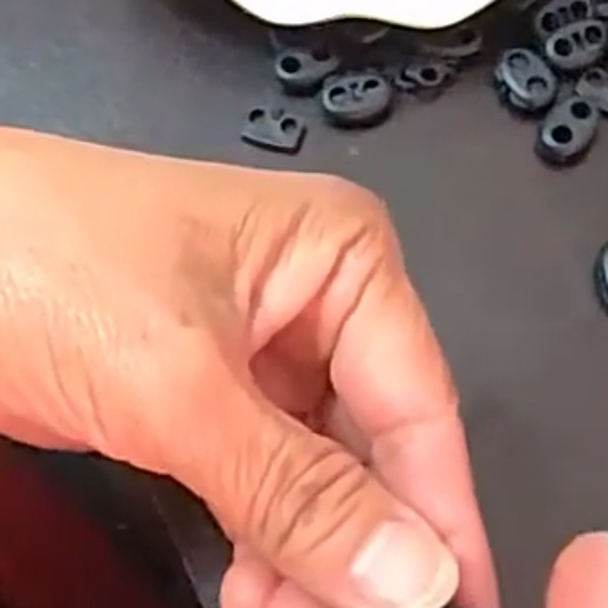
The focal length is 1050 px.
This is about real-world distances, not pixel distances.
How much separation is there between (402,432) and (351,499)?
0.016m

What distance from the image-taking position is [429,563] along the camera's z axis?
0.164m

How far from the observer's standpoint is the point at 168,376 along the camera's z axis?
0.158 meters

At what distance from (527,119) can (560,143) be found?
1.5 centimetres

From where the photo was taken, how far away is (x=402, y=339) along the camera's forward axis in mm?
181

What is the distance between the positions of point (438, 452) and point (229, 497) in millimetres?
36

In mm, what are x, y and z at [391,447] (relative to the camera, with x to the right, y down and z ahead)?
(15, 24, 181)

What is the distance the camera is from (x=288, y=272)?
0.592ft

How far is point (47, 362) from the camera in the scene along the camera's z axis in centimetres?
16.1

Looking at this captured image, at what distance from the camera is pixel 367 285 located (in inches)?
7.16

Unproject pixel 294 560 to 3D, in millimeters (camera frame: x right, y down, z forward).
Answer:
(-1, 39, 169)

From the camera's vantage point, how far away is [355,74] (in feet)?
0.988

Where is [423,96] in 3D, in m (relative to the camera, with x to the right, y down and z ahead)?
(0.036, -0.062, 0.308)

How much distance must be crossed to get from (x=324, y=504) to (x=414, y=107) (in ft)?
0.553

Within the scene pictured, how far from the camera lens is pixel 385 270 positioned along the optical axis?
0.601 ft

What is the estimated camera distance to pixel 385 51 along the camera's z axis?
0.308 metres
